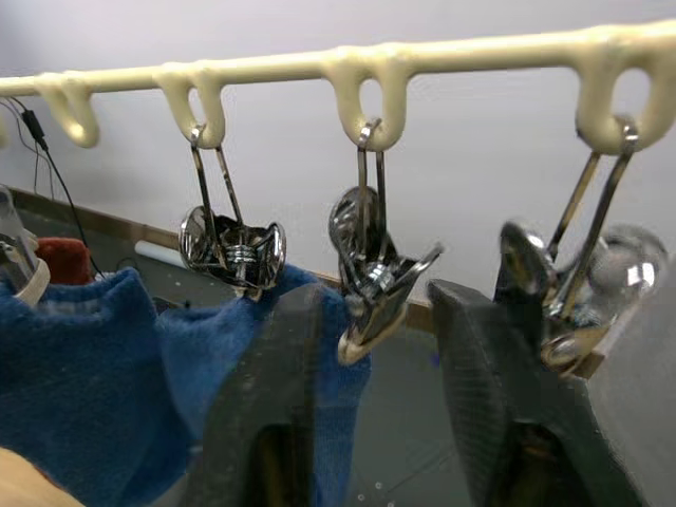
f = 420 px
The image puts the spot at (274, 318) at a depth of 8.3 cm.
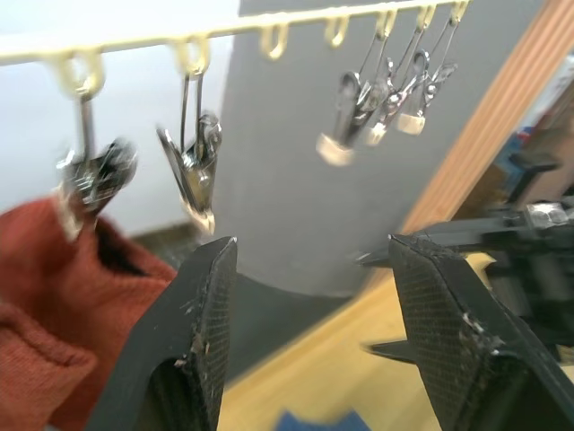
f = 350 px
The image puts the spot at (223, 357) at a depth of 7.8 cm.
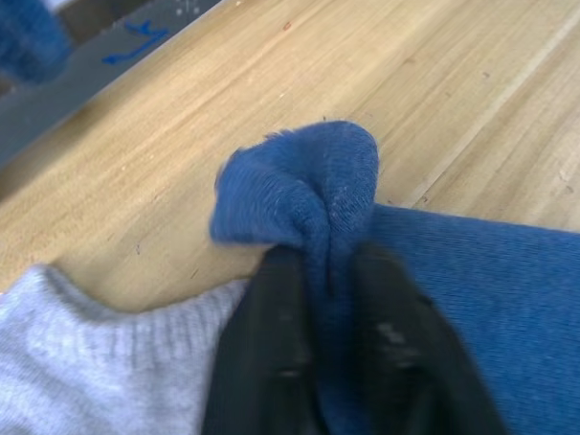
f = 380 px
The image puts the spot at (192, 6) at a depth of 16.2 cm.
